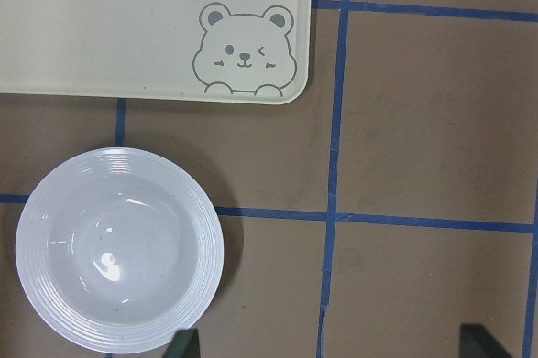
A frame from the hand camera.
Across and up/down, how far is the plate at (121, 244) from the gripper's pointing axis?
8.2 inches left, 1.9 inches down
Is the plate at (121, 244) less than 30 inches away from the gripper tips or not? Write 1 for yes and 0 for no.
1
